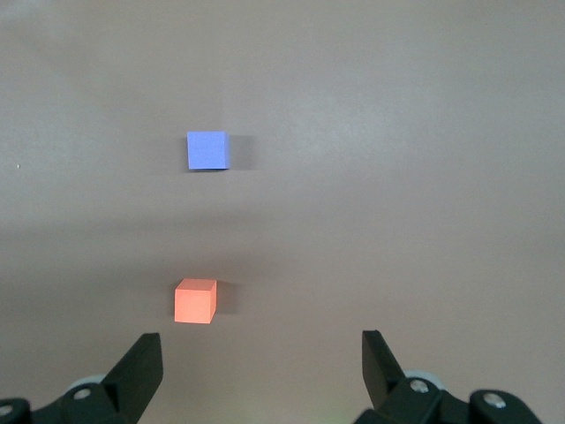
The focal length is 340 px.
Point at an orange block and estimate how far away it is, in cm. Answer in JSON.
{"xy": [195, 295], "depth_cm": 58.5}
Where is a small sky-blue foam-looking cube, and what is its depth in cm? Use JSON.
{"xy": [208, 146], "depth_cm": 55.1}
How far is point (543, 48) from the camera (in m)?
0.591
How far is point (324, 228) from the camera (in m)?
0.632
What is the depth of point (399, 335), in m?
0.665
